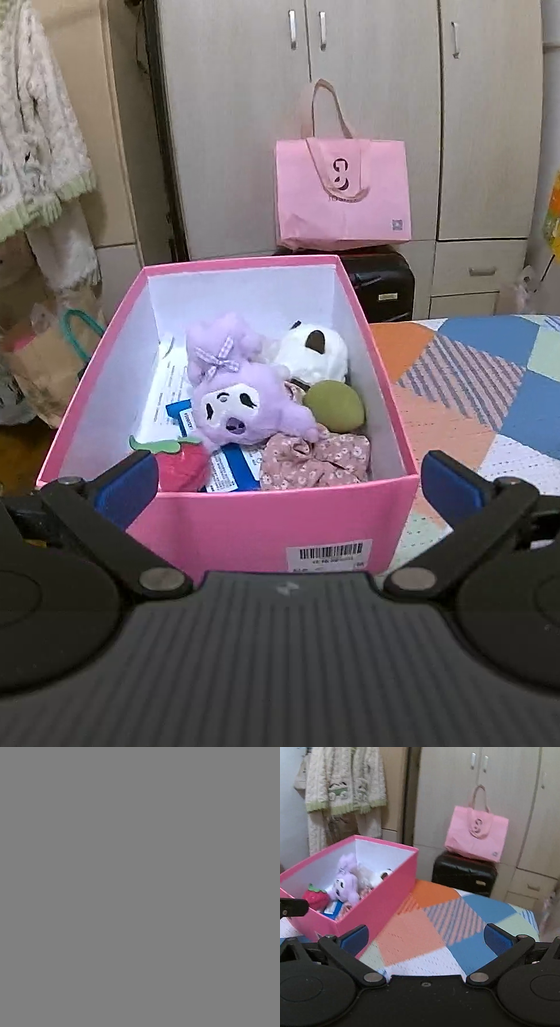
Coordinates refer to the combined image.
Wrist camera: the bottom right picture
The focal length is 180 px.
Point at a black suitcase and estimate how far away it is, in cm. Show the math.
Pixel: (463, 875)
Edge pixels: (433, 865), (495, 880)
Size in pixels = √((495 - 433)² + (880 - 865)²) = 64 px
Actual size ≈ 34.6 cm
Distance = focal length × actual size / size in pixels = 180 × 34.6 / 64 = 97.3 cm
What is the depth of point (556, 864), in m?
0.93
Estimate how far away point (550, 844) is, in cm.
89.0
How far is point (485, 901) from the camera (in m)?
0.47
